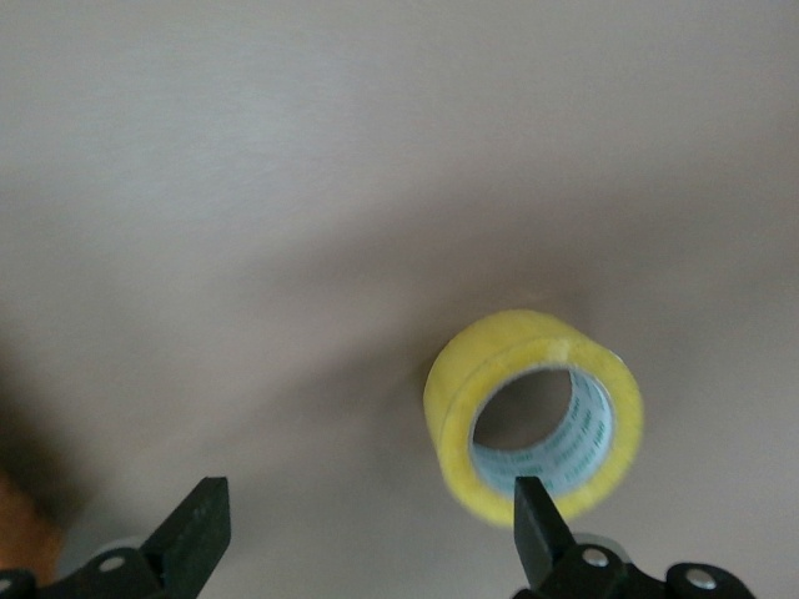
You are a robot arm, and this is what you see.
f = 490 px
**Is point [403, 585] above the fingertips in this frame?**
No.

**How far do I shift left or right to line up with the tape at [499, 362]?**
5.7 cm to the right, more or less.

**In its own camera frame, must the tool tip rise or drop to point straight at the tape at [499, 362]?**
Direction: up.

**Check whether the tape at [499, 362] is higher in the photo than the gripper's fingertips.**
Yes.

